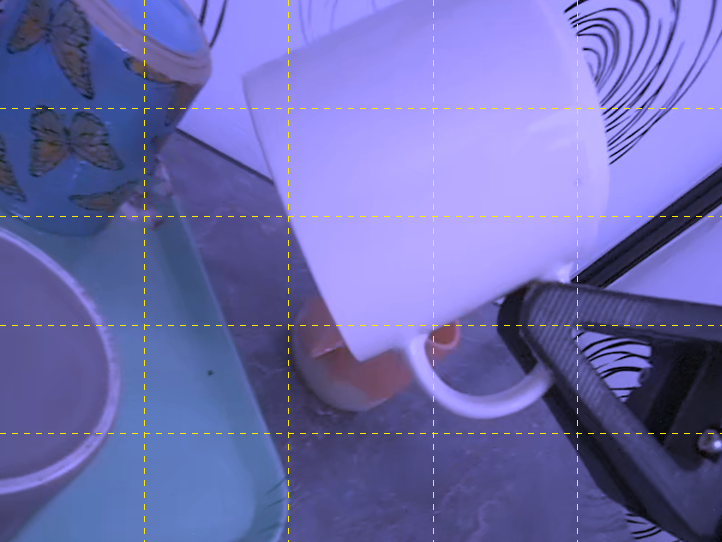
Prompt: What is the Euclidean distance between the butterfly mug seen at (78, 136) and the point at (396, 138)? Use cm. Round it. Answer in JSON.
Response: {"estimate_cm": 22}

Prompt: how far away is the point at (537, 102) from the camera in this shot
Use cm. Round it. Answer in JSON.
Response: {"estimate_cm": 15}

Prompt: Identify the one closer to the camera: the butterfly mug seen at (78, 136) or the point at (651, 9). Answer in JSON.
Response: {"estimate": "butterfly mug seen at (78, 136)"}

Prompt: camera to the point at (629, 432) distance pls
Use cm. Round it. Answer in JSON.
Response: {"estimate_cm": 17}

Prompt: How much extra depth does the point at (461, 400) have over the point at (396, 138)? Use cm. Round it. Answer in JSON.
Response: {"estimate_cm": 3}

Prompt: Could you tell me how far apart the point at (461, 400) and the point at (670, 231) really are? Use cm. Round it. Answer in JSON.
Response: {"estimate_cm": 77}

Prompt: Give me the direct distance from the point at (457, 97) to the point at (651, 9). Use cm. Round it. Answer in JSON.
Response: {"estimate_cm": 56}

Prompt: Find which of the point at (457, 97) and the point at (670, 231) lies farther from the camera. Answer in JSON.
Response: {"estimate": "point at (670, 231)"}

